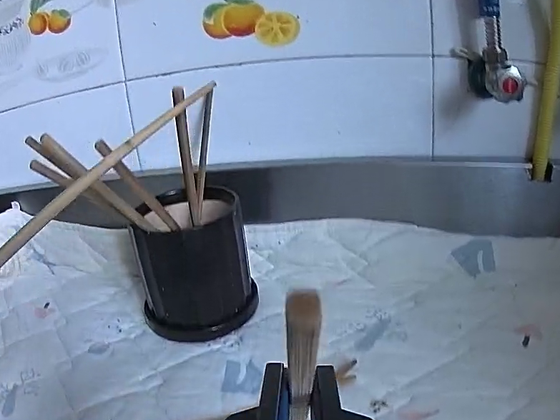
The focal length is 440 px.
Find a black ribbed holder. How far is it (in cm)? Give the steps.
Location: (199, 286)
Edges: (142, 274), (247, 256)
Apparent size = sqrt((247 - 142)^2 + (274 - 256)^2) = 107 px
True size ≈ 9.6 cm
Distance = focal length * true size / apparent size = 440 * 9.6 / 107 = 39.5 cm
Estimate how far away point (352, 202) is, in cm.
45.4
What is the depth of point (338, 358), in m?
0.355
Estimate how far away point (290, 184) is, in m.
0.454
